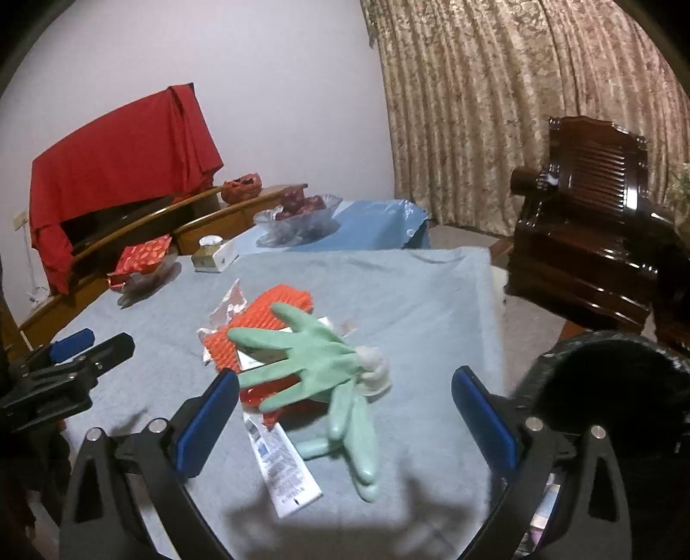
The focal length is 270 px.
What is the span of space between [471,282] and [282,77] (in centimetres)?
205.7

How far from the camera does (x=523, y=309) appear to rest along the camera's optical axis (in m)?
1.05

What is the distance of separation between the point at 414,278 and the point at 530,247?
928 millimetres

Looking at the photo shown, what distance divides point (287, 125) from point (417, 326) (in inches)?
75.49

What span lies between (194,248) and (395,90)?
2.24 m

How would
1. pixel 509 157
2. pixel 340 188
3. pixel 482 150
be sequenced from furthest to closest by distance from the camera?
pixel 340 188 > pixel 482 150 > pixel 509 157

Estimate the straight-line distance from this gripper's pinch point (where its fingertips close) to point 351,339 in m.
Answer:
0.20

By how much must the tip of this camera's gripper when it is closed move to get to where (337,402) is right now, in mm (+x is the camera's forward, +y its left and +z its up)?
(70, 7, -49)

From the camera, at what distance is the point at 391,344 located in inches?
12.30

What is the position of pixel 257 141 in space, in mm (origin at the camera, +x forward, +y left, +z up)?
(1559, 613, 1071)

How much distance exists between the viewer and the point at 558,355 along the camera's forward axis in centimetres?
20.1

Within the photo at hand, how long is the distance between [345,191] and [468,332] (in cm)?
212.8

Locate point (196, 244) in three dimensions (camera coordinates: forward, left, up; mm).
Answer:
(1219, 778, 259)

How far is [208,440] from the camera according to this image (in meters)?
0.07

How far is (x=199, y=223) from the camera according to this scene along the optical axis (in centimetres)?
119.0

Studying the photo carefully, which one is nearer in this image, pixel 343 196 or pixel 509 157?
pixel 509 157

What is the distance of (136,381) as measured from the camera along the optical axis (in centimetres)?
30.7

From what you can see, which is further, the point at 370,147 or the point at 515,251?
the point at 370,147

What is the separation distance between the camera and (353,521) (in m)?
0.14

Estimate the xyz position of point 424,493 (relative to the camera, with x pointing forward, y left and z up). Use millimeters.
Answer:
(153, -61, -152)

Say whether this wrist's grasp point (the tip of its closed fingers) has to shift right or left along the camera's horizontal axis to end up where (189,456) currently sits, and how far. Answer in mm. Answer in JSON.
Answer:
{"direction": "left", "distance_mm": 48}

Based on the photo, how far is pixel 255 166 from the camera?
5.330ft

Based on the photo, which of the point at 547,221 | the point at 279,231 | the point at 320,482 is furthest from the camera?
the point at 547,221

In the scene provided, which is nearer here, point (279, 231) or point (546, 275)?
point (279, 231)

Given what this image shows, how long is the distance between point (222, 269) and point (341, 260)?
1.113 feet

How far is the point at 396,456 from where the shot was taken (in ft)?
0.62

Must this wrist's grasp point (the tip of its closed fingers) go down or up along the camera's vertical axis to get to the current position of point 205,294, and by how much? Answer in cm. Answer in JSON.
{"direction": "up", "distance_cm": 3.6}
